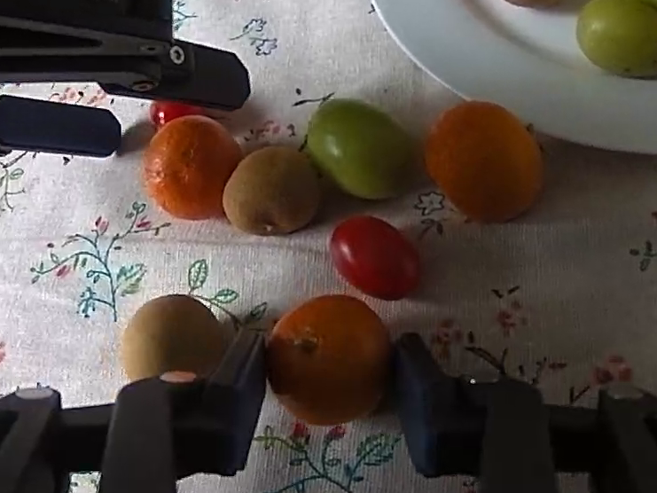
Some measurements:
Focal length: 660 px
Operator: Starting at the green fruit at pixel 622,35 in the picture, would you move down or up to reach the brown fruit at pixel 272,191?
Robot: down
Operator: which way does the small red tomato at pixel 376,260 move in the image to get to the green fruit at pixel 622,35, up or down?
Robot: up
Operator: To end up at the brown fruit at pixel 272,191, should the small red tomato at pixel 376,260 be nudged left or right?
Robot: left
